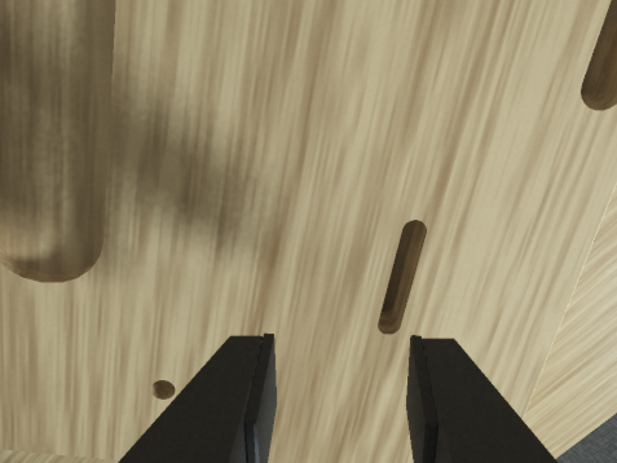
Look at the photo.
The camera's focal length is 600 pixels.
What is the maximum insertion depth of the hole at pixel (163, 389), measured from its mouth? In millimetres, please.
6 millimeters.

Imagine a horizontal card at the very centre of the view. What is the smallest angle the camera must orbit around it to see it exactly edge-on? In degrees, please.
66 degrees.

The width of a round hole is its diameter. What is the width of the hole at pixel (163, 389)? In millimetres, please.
6 millimeters.

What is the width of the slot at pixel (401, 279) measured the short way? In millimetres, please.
6 millimeters.

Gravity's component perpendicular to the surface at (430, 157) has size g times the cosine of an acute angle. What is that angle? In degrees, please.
0 degrees.

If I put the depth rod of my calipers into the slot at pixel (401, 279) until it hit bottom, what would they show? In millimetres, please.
11 millimeters.

